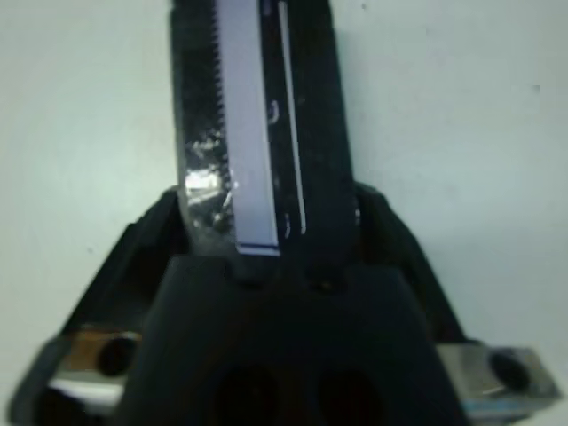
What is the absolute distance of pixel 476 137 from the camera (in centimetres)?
10.9

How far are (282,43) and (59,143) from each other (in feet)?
0.302

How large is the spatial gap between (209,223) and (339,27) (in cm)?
9.9

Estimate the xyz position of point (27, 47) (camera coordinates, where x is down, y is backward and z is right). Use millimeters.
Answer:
(-68, -103, -99)

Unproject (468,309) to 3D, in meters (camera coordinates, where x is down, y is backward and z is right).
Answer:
(0.038, -0.104, 0.080)

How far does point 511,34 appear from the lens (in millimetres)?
114

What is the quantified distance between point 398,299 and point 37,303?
4.90 inches

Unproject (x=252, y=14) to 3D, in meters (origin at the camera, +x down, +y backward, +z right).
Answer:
(-0.062, -0.081, -0.005)

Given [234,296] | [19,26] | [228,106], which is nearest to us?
[234,296]

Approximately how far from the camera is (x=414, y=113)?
0.109 metres

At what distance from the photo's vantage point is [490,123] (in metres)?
0.110

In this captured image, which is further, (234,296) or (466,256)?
(466,256)

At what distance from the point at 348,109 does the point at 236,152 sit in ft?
0.183

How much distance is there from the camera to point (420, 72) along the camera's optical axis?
0.110m

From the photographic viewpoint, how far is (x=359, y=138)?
107 mm

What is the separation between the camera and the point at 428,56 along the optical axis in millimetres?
111

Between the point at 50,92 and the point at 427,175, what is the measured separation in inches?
6.12

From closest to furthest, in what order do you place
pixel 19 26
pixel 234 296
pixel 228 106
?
1. pixel 234 296
2. pixel 228 106
3. pixel 19 26

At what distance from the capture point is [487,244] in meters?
0.106

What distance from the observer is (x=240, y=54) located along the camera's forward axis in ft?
0.266

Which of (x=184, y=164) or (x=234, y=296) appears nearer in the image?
(x=234, y=296)

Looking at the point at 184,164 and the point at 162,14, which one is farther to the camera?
the point at 162,14
